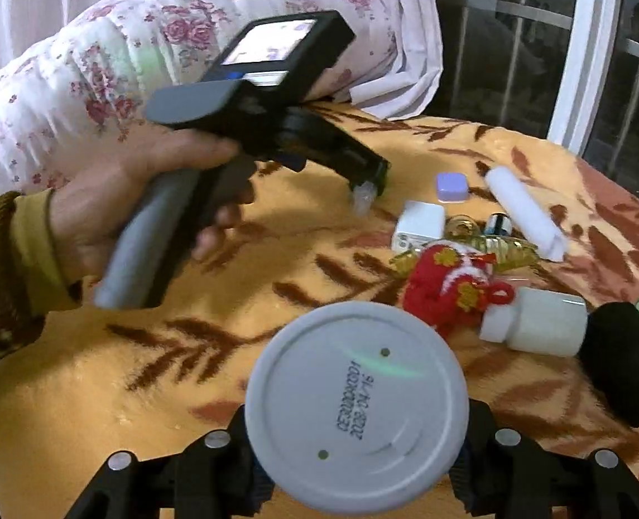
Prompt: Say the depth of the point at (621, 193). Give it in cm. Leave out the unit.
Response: 30.8

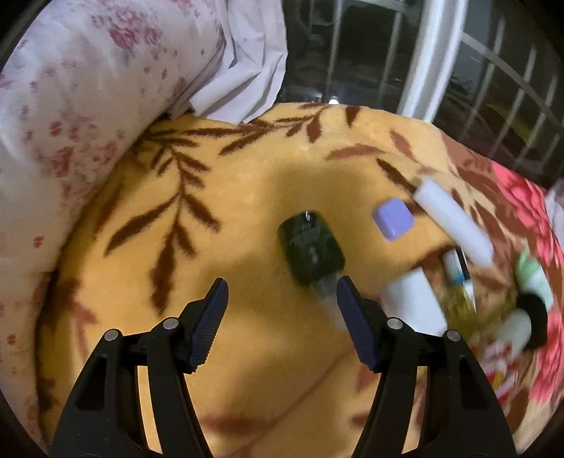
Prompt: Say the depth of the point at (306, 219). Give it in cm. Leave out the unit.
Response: 15.3

